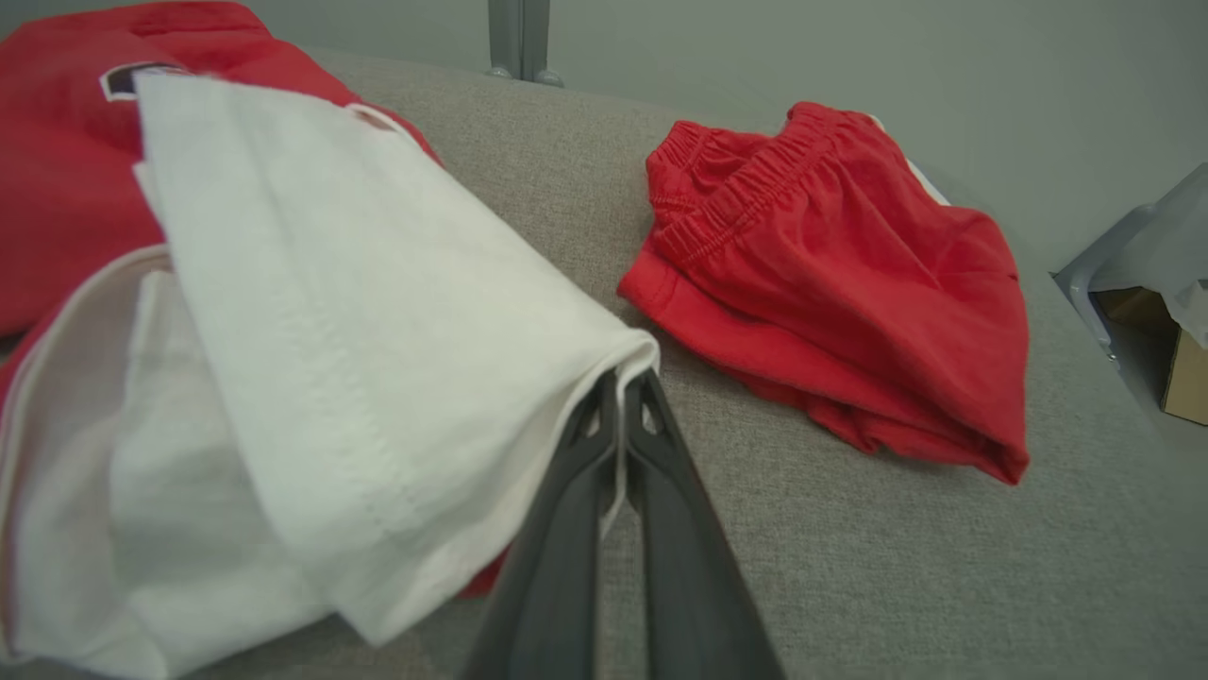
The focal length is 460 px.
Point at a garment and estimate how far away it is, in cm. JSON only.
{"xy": [832, 281], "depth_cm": 14.2}
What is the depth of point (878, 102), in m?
0.525
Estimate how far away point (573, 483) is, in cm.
7.2
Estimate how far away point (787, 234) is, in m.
0.148
